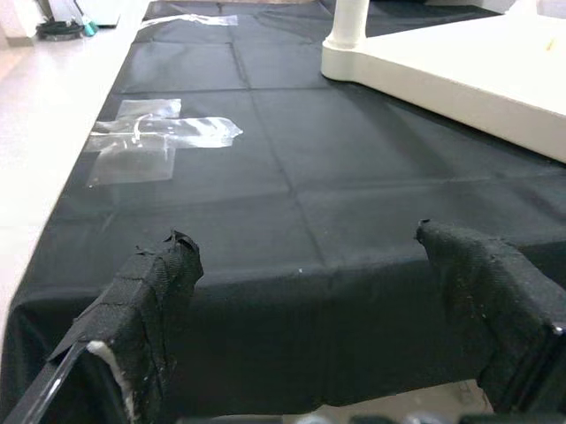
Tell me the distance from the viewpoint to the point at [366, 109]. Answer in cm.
~38.4 centimetres
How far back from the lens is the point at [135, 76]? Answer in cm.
~42.1 centimetres
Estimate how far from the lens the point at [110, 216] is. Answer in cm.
~23.8 centimetres
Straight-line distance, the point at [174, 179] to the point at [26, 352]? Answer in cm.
~14.1 centimetres
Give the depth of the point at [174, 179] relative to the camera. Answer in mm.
~273 millimetres
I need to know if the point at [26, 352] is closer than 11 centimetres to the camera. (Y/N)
N
